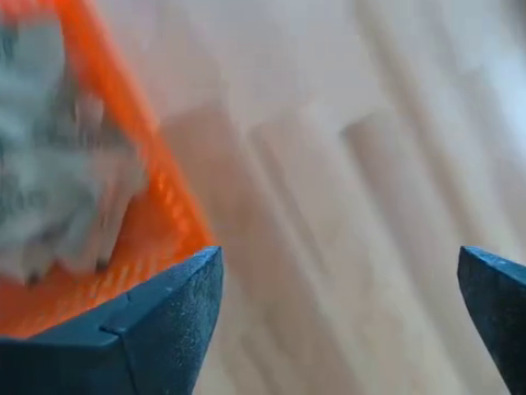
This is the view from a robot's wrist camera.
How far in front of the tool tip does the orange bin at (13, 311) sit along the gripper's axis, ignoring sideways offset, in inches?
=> 1.5 inches
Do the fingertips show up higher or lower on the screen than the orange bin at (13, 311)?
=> higher
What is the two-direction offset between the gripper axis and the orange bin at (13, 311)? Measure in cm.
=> 14.8 centimetres to the left / 4.9 centimetres down
